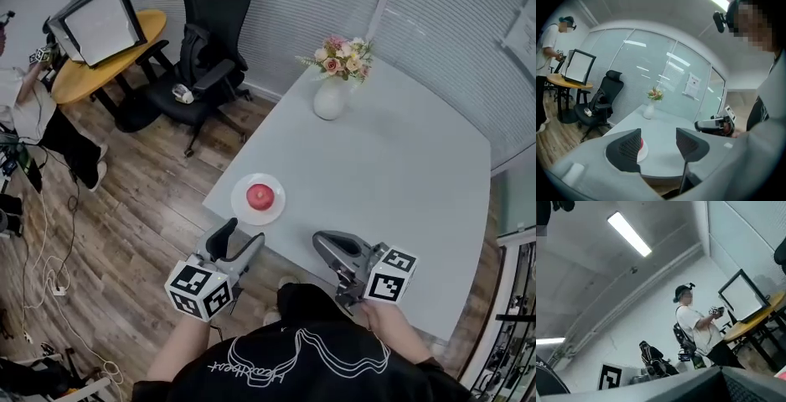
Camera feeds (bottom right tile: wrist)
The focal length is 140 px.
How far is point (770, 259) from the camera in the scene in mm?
1229

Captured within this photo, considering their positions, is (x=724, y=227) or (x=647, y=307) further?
(x=647, y=307)

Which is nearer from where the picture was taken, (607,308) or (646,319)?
(646,319)

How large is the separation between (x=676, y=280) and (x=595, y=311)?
2774 mm

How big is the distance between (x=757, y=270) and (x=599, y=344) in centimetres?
507.3

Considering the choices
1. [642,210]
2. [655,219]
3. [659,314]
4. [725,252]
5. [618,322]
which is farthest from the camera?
[618,322]

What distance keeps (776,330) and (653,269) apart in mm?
3709

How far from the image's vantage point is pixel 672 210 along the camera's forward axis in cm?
333.2

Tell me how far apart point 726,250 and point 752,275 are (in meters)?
0.767

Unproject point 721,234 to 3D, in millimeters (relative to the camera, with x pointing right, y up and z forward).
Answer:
(952, 1189, 2131)

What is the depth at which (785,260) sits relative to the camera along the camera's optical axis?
85.9 cm

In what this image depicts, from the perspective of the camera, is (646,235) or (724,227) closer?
(724,227)

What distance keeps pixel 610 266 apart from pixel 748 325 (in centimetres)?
390.8

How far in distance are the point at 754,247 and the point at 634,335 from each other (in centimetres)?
391.3

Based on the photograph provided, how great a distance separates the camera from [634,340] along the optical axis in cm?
436.7

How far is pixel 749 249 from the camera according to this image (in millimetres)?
1560

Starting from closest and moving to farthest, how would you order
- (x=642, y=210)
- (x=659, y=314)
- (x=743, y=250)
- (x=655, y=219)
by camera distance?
(x=743, y=250) → (x=642, y=210) → (x=655, y=219) → (x=659, y=314)

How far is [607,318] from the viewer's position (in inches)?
167.89

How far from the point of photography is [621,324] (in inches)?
181.82

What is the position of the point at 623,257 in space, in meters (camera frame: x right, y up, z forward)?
(-1.095, 1.190, 4.084)

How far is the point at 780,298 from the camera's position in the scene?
1078 mm

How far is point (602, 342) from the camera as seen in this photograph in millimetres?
4854

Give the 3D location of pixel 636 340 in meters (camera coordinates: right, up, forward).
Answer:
(-0.770, -1.117, 4.357)
